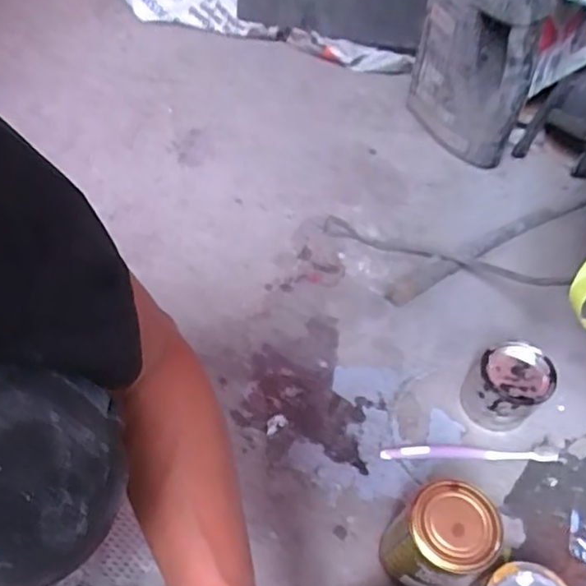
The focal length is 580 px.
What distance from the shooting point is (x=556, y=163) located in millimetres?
885

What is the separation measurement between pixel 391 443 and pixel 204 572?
360 mm

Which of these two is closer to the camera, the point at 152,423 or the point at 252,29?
the point at 152,423

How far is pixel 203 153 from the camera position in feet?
2.92

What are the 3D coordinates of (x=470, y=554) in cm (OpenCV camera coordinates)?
(13.7, 20.2, 44.7)

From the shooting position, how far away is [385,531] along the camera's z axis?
571 millimetres

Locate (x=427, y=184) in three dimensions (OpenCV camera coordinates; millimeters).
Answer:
(191, -153, 879)

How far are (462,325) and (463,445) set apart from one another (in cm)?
15.5

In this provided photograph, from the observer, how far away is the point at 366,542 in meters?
0.57

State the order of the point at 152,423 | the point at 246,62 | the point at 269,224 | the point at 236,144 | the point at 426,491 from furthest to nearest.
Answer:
the point at 246,62
the point at 236,144
the point at 269,224
the point at 426,491
the point at 152,423

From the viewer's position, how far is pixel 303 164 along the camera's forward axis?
2.935 ft

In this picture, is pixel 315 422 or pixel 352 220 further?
pixel 352 220

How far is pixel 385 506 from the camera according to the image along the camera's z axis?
59.1 cm

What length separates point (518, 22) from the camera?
2.377 ft

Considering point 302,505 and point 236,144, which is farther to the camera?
point 236,144

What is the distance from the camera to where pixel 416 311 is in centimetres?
73.2

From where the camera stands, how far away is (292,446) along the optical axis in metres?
0.62

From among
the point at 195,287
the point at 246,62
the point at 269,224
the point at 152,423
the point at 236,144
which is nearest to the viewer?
the point at 152,423

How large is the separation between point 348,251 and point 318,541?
1.229 feet

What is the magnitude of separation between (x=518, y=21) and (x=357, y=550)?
2.006ft

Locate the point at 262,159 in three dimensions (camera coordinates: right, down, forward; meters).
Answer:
(-0.047, -0.196, 0.891)

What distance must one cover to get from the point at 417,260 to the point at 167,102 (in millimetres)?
482

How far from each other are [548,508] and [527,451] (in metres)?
0.06
